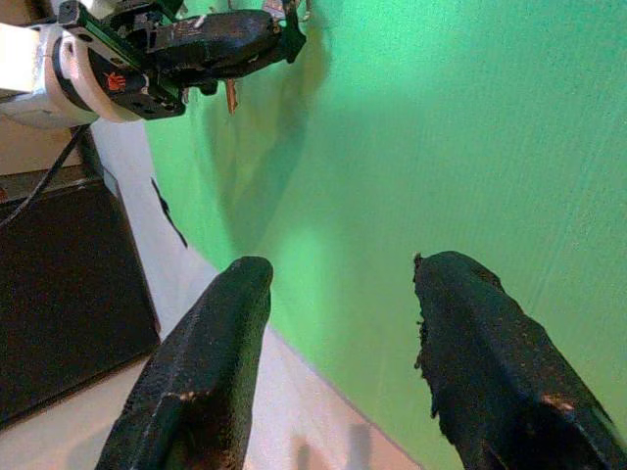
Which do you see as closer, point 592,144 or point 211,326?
point 211,326

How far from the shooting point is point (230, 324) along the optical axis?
72 millimetres

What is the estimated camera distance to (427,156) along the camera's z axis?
19.1cm

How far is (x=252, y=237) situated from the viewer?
0.374m

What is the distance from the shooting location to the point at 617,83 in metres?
0.125

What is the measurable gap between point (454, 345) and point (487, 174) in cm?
11.4

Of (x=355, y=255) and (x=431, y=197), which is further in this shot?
(x=355, y=255)

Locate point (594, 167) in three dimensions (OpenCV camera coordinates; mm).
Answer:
(99, -23, 138)

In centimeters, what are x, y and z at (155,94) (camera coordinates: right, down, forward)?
(-9.0, -7.8, 22.0)

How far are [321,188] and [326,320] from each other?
116 mm

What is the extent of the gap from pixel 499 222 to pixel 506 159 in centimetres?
2.9

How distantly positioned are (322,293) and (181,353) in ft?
0.814

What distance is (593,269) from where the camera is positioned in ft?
0.493

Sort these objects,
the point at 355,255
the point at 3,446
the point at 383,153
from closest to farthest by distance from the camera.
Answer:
1. the point at 383,153
2. the point at 355,255
3. the point at 3,446

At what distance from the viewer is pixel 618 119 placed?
128 mm

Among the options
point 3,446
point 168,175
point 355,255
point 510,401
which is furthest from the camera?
point 3,446

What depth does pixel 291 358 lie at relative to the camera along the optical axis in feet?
1.345

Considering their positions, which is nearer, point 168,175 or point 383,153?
point 383,153

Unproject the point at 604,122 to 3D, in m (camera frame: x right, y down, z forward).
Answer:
(0.098, -0.037, 0.131)

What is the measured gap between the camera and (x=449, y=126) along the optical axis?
177 mm

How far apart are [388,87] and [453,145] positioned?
0.045 m

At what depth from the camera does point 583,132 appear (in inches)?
5.40

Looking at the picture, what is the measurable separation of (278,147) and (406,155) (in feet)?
0.373
